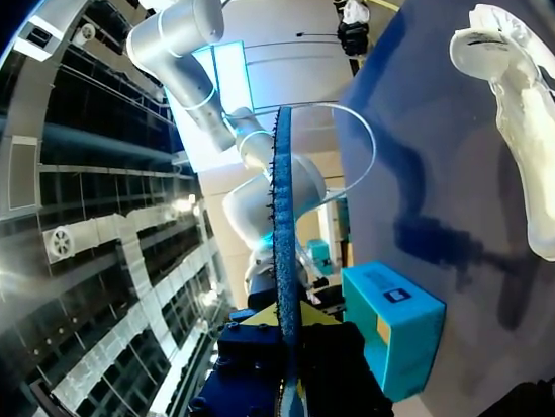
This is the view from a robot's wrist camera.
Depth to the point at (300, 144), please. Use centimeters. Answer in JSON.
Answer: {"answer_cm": 210.2}
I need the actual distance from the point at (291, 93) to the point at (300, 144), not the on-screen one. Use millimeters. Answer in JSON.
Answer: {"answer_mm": 555}
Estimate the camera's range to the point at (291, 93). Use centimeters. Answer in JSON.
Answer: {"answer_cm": 198.1}
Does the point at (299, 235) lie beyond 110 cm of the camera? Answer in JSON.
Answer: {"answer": true}
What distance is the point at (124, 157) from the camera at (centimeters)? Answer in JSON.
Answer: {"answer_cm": 385.7}
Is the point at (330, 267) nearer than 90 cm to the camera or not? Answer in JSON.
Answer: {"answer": false}
